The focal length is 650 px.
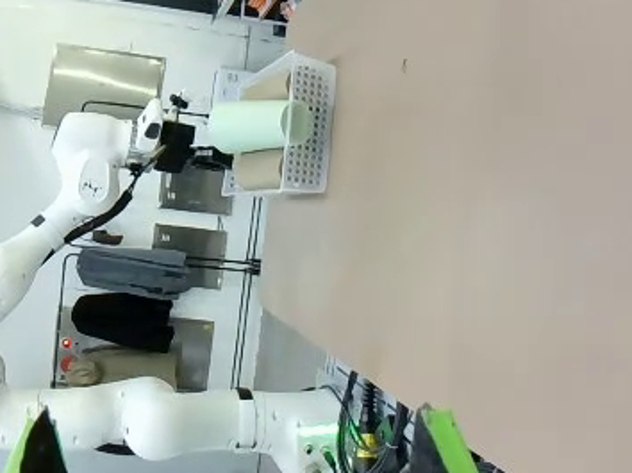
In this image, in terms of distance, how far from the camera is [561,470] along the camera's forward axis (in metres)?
0.40

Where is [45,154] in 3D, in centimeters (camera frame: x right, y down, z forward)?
(-178.1, -54.4, 400.4)

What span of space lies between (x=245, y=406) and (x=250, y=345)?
343.6 centimetres

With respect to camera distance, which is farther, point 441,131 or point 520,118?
point 441,131

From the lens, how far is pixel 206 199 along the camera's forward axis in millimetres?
4312

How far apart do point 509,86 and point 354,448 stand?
2.257 feet

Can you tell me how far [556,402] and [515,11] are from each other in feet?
1.02

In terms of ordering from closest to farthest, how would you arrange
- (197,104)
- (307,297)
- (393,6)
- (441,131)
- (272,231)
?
(441,131) → (393,6) → (307,297) → (272,231) → (197,104)

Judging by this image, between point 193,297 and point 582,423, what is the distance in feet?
13.39

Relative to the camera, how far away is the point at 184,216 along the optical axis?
167.59 inches

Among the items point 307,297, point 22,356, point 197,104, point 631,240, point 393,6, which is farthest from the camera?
point 197,104

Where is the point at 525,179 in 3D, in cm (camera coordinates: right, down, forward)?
(16.1, -4.3, 47.8)

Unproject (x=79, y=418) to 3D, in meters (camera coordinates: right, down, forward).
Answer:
(-0.383, 0.302, 0.987)

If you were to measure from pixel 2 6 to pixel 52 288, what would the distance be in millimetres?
1974

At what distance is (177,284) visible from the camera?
13.542ft

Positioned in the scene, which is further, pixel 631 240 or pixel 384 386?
pixel 384 386

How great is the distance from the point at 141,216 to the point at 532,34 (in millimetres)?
3910

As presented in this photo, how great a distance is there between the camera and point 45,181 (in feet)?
13.15

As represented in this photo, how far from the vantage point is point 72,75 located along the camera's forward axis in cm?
403.8

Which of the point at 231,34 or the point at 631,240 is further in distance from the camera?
the point at 231,34

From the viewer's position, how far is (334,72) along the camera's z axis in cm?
94.6

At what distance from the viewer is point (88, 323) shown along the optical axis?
3935 mm

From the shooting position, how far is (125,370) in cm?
404.8
